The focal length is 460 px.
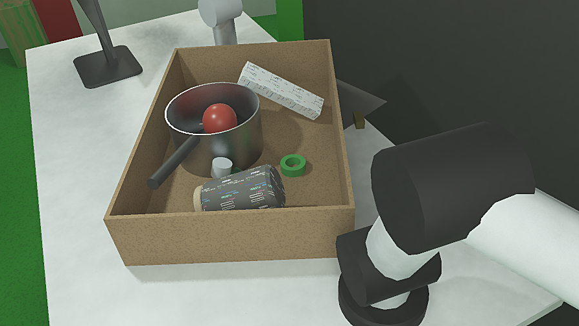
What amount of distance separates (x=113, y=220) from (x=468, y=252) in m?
0.592

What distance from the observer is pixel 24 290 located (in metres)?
1.658

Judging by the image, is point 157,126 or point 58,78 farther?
point 58,78

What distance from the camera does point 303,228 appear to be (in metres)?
0.745

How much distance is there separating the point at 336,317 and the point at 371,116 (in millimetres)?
1094

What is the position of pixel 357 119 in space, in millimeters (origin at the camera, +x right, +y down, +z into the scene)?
(158, -102, 1067)

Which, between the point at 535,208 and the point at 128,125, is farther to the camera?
the point at 128,125

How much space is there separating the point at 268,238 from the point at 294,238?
0.141 feet

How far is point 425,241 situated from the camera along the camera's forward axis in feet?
1.314

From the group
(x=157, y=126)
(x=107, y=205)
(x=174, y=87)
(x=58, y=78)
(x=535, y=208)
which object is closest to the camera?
(x=535, y=208)

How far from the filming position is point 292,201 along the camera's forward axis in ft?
2.952

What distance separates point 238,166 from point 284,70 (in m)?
0.373

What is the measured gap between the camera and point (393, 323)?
0.657 metres

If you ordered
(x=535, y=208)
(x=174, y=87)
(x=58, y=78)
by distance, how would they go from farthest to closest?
(x=58, y=78) → (x=174, y=87) → (x=535, y=208)

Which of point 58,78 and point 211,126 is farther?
point 58,78

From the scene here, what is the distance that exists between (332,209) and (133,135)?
2.007ft

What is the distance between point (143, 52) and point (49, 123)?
15.77 inches

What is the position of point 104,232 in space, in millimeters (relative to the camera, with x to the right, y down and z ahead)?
(-352, 132, 876)

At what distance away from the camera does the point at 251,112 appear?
1051mm

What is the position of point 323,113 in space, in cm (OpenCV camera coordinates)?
(8.3, -12.2, 112.6)

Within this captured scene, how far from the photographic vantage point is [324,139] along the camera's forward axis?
104.4 centimetres

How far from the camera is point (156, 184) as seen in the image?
75.9 cm

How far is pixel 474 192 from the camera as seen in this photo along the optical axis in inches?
15.77
